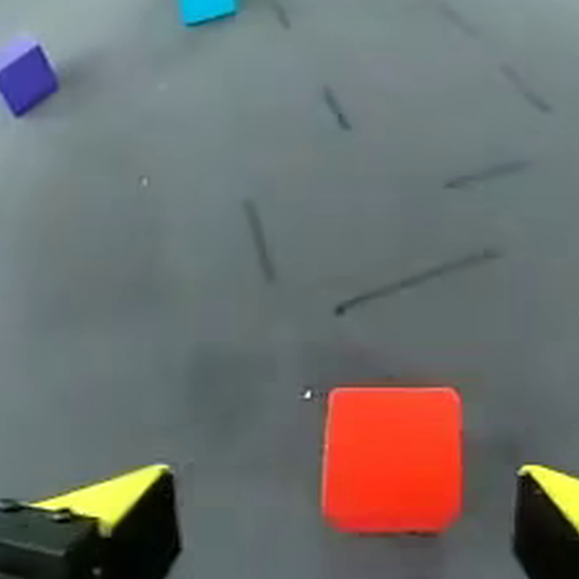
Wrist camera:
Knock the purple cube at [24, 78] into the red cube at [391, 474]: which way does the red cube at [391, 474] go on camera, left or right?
Right.
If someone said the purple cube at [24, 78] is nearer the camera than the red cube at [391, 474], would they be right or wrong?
Wrong.
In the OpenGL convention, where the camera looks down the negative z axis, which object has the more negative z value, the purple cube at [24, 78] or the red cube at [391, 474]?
The purple cube.
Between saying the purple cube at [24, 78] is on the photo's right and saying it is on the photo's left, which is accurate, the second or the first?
The second.
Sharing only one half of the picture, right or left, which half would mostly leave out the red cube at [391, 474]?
Left.
